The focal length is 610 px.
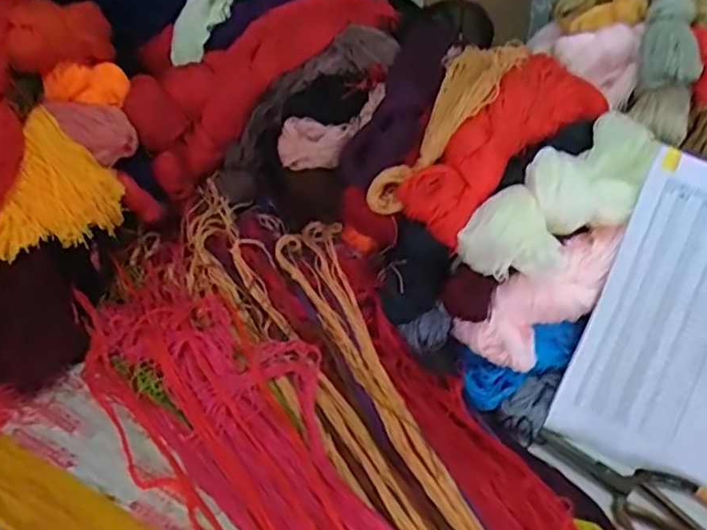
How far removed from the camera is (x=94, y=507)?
1.767 ft

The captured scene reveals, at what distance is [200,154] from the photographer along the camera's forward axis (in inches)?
30.33

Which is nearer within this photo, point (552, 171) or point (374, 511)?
point (374, 511)

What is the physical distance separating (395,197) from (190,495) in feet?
1.112

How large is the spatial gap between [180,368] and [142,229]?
0.645 feet

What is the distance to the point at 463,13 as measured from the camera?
100.3 cm

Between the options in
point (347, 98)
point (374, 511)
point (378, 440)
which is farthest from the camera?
point (347, 98)

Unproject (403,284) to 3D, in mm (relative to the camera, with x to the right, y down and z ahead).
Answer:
(51, 20, 632)

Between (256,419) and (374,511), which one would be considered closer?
(374,511)

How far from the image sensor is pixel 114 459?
578 millimetres

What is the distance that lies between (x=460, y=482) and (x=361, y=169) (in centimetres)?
31.1

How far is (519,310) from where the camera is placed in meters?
0.587

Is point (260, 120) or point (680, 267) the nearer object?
point (680, 267)

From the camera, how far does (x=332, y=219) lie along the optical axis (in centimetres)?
66.9

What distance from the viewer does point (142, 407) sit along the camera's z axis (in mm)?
627

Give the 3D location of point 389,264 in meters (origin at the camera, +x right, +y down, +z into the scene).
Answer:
(0.037, 0.000, 0.634)

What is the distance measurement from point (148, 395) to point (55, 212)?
207 millimetres

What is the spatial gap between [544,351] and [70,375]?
49.3 centimetres

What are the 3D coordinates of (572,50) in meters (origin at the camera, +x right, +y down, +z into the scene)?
(0.332, -0.324, 0.931)

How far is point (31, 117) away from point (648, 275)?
0.629 meters

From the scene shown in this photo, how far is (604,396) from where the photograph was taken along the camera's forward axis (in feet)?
1.965

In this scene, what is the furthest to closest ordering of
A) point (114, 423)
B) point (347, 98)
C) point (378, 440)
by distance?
point (347, 98), point (114, 423), point (378, 440)

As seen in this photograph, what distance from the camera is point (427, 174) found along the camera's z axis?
596mm
